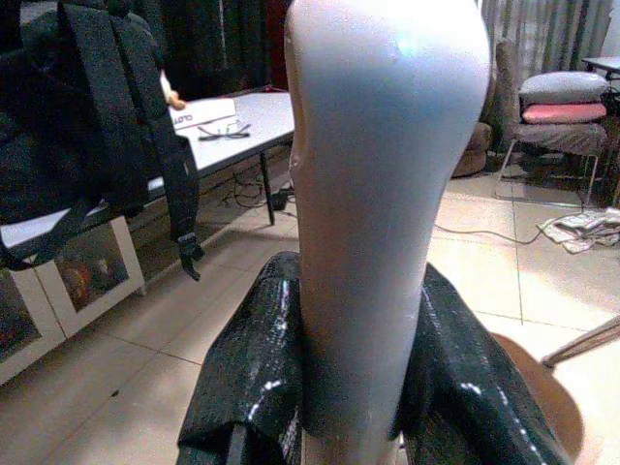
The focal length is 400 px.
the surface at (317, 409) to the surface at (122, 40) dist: 51.1 cm
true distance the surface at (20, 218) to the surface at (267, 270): 52.2 cm
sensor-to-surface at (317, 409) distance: 6.8 cm
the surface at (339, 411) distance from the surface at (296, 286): 2.2 cm
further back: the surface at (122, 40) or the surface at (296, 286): the surface at (122, 40)
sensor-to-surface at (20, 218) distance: 48.5 cm
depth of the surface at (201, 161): 73.4 cm
